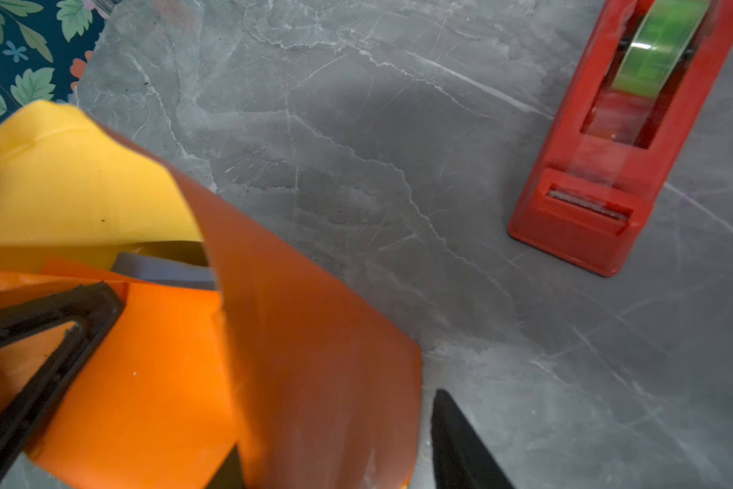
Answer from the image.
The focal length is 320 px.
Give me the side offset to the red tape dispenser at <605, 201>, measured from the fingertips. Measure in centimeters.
11 right
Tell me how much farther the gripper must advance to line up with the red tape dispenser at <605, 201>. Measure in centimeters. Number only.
7
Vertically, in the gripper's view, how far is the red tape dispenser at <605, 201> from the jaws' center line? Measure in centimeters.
3 up
